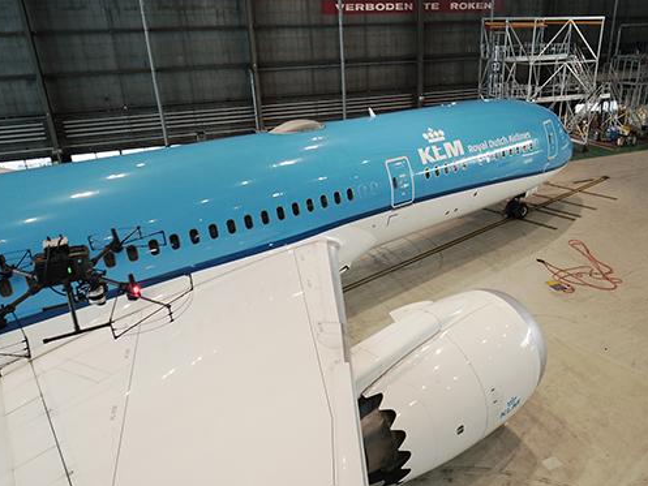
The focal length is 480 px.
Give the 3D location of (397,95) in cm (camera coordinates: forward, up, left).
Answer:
(2237, 705, -368)

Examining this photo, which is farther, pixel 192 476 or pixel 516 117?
pixel 516 117

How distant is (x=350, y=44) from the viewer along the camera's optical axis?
20.8 m

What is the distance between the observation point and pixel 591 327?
899cm

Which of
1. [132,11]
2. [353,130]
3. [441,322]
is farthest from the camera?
[132,11]

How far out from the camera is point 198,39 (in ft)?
63.1

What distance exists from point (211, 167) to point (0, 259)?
3.82 m

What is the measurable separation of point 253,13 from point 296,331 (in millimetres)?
16933

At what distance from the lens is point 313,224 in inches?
358

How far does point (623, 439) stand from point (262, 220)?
21.7 feet

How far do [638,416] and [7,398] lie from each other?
8384 millimetres

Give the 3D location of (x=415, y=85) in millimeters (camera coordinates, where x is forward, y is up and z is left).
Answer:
(22343, 7576, -4558)

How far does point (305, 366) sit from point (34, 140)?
18039 millimetres

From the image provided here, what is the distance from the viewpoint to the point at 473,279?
439 inches

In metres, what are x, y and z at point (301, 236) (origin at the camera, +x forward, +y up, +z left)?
(8.95, 0.14, 0.31)

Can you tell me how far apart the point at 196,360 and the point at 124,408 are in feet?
2.86

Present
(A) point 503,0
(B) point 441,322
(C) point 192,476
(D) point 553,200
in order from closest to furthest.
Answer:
(C) point 192,476 < (B) point 441,322 < (D) point 553,200 < (A) point 503,0

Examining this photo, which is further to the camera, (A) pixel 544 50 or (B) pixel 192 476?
(A) pixel 544 50

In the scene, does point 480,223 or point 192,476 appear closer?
point 192,476

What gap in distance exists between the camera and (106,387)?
5.48m

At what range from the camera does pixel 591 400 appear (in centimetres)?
728

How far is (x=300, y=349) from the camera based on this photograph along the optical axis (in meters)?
5.65

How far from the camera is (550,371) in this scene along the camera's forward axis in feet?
26.2
